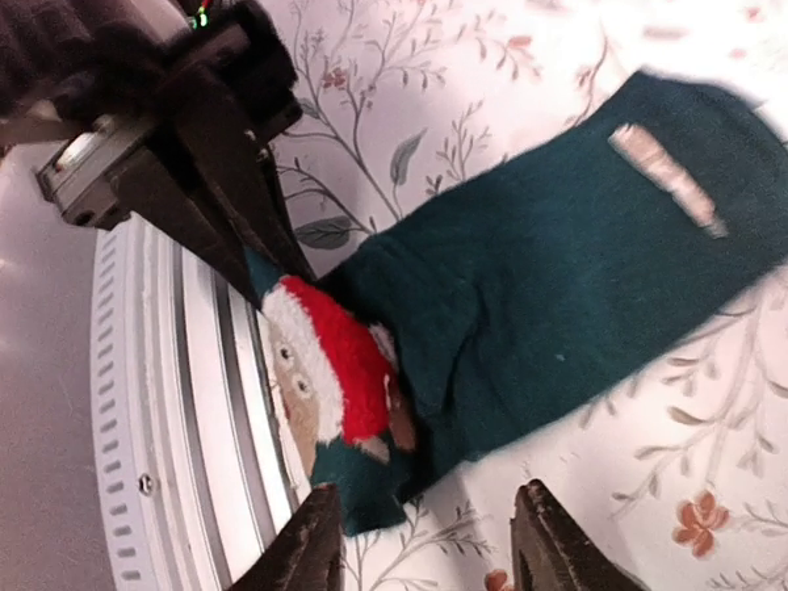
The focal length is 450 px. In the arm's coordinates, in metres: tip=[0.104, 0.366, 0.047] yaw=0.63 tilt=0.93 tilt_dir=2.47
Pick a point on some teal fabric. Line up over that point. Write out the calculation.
Teal fabric: at (532, 285)
Where the gripper would land: (468, 492)
Offset right in the image ≈ 0.026 m
Offset up in the image ≈ 0.060 m
Image right, in the arm's axes = (cos(yaw), sin(yaw)) = (cos(0.63), sin(0.63)) = (0.808, 0.589)
Image up, in the arm's axes = (-sin(yaw), cos(yaw)) = (-0.589, 0.808)
Move = offset right · image right + offset up · image up = 0.026 · (0.808, 0.589) + 0.060 · (-0.589, 0.808) = (-0.014, 0.064) m
Target = tip + move = (0.104, 0.366) + (-0.014, 0.064) = (0.090, 0.430) m
Length of the move = √((-0.014)² + 0.064²) = 0.066 m
Lined up before moving (within 0.02 m)? 0.066 ≥ 0.02, so no
